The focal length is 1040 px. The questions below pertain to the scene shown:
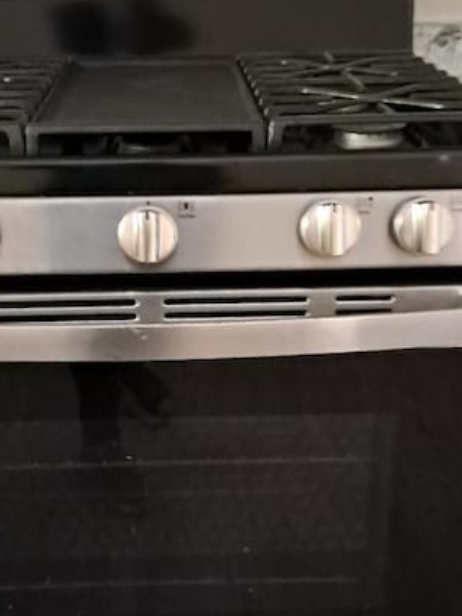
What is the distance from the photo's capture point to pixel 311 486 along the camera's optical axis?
107cm

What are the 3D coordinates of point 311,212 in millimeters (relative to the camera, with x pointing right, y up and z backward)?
(72, 86, -946)

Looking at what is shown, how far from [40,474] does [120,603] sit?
179mm

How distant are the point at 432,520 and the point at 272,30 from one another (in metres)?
0.71

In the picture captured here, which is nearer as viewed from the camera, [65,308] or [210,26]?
[65,308]

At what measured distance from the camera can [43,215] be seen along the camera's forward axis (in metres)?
0.93

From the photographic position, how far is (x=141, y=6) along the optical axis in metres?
1.42

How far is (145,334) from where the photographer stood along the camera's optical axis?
967mm

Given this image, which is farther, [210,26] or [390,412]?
[210,26]

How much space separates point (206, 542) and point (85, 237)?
0.36m

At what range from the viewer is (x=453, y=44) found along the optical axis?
155 centimetres

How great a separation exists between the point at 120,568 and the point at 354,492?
0.26m

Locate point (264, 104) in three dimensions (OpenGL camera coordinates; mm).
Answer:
(34, 205, -1070)

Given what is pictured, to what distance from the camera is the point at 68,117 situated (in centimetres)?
103

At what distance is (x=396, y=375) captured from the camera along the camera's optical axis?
1.03 meters

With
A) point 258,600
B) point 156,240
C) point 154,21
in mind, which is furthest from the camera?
point 154,21

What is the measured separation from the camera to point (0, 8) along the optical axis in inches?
55.2

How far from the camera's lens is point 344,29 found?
1.45 meters

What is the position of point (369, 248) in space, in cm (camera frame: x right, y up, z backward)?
(13, 5, -98)

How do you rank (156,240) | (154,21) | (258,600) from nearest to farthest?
(156,240) < (258,600) < (154,21)

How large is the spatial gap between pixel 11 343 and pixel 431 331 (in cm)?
40

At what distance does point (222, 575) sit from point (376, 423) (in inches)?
9.3

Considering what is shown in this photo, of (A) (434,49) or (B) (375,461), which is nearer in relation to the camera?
(B) (375,461)
